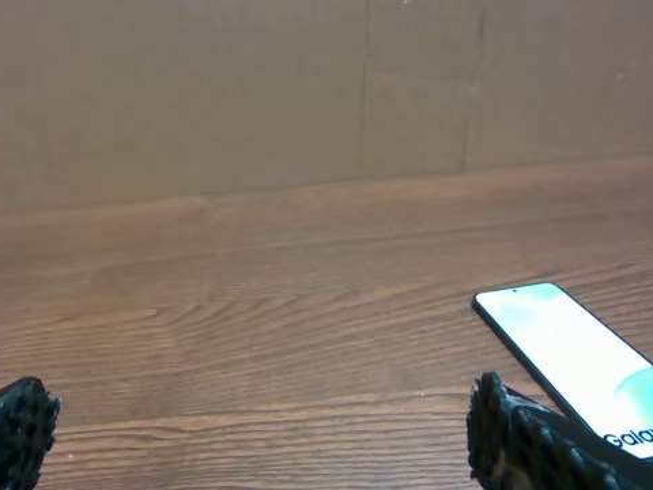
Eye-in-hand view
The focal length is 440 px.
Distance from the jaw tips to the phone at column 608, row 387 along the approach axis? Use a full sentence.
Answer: Looking down the gripper's axis, the fingertips are behind the phone at column 608, row 387 by 14.3 cm.
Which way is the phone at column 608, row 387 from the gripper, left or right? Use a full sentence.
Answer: To bring the tool in line with the phone at column 608, row 387, nudge it right.
